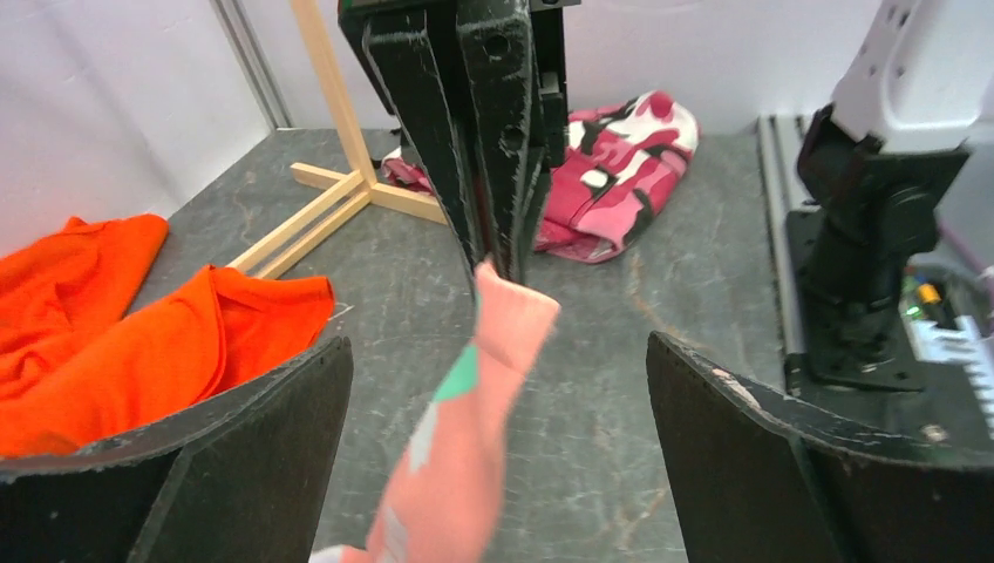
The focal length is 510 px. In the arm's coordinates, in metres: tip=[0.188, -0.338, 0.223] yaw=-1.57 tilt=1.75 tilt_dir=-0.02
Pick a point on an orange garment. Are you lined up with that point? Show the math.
Orange garment: at (97, 374)
Where the gripper would land if lowered straight down: (508, 394)
Error right in the picture ~ -0.329 m
Error up in the picture ~ 0.143 m
Picture right, in the arm's axes = (cos(yaw), sin(yaw)) = (cos(-1.57), sin(-1.57)) = (0.001, -1.000)
Picture up, in the arm's axes = (-sin(yaw), cos(yaw)) = (1.000, 0.001)
Move = error right * picture right + error up * picture up = -0.329 * (0.001, -1.000) + 0.143 * (1.000, 0.001) = (0.143, 0.329) m
Target = tip + move = (0.188, -0.338) + (0.143, 0.329) = (0.331, -0.009) m
Distance to move = sqrt(0.143**2 + 0.329**2) = 0.359 m
Lined up (within 0.02 m)? 0.359 >= 0.02, so no
